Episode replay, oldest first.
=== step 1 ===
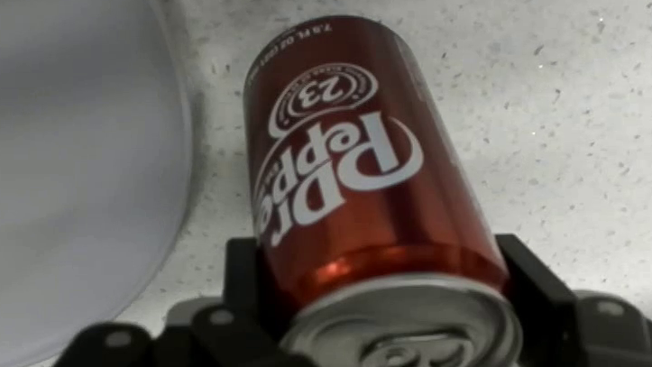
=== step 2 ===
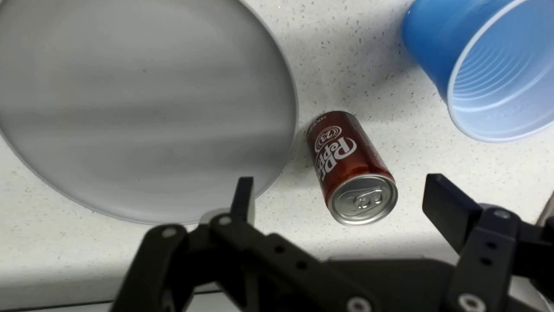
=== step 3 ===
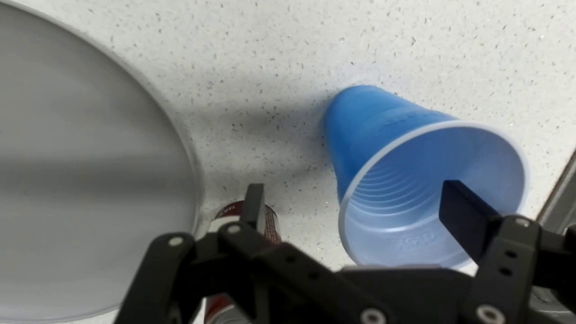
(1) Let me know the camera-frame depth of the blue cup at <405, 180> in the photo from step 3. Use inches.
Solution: Looks like 8.7 inches.
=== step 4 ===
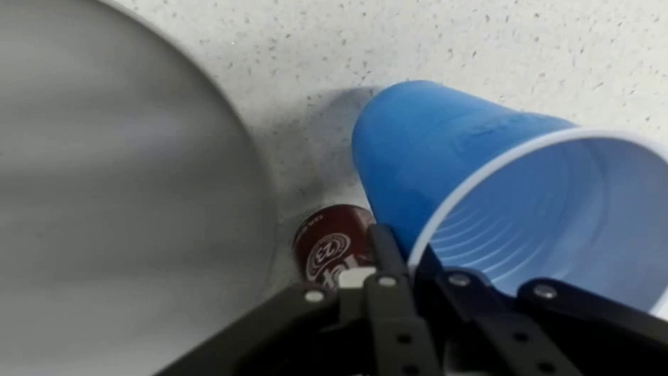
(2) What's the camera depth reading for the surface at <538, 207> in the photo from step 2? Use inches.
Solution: Approximately 16.7 inches.
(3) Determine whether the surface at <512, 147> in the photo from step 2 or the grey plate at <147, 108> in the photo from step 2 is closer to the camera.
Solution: That would be the grey plate at <147, 108> in the photo from step 2.
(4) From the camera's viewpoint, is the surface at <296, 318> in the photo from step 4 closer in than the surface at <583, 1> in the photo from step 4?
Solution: yes
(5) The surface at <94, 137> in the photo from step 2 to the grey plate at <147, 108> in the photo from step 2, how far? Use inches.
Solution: Roughly 2.5 inches in a straight line.
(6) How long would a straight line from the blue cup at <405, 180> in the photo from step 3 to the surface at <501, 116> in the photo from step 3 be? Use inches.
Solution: About 4.9 inches apart.
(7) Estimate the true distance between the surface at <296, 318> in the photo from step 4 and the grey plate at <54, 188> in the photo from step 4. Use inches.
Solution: Around 8.0 inches.
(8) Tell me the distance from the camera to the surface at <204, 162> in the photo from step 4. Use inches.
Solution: 10.6 inches or so.
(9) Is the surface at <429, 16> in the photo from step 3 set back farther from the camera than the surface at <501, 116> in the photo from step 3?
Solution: no
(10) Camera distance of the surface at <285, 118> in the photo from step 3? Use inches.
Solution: 9.8 inches.
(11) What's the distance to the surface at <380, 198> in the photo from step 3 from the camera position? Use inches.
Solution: Roughly 8.6 inches from the viewpoint.
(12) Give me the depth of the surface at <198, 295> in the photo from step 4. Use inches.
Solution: It's roughly 12.1 inches from the lens.
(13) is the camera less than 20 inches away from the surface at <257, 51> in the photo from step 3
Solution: yes
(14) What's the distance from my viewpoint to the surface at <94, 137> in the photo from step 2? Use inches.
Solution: 12.0 inches or so.
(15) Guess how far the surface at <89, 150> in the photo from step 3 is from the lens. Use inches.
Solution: Roughly 9.3 inches.
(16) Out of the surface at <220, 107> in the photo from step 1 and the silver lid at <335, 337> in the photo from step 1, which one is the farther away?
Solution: The surface at <220, 107> in the photo from step 1 is further.
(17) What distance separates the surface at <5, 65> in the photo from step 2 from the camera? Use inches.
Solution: About 10.0 inches from the camera.
